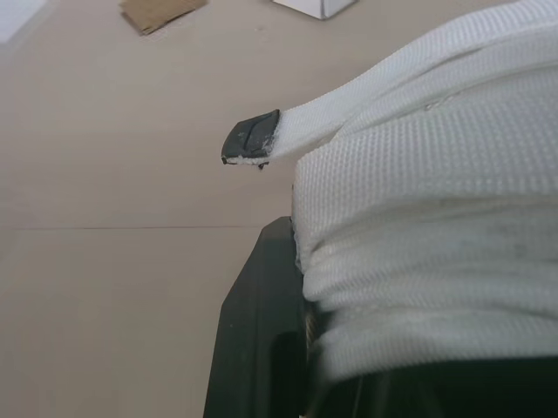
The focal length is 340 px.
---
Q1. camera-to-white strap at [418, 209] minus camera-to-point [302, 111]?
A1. Just about -0.031 meters.

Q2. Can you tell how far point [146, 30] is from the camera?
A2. Its depth is about 0.334 meters.

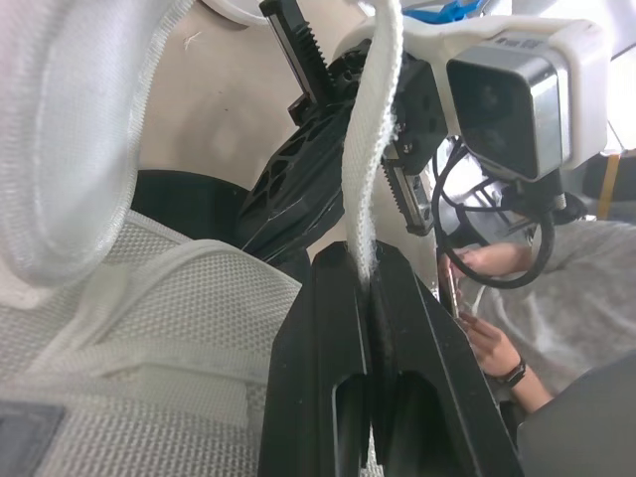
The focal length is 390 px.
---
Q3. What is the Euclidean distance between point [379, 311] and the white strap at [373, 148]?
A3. Roughly 0.033 meters in a straight line.

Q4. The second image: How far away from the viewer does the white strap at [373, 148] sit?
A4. Roughly 0.079 meters.

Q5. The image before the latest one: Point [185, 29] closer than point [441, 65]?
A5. No.

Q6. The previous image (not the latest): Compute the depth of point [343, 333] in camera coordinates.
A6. Somewhere near 0.058 meters.

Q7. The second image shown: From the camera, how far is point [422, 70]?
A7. 0.150 meters.

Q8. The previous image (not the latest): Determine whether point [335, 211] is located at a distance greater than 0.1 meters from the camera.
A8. No.

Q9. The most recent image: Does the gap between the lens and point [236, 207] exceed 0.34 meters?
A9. No.

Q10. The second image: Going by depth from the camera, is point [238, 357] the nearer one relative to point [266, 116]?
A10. Yes.

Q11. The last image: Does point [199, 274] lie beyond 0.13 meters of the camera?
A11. No.

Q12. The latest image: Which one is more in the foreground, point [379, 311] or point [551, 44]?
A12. It's point [379, 311].

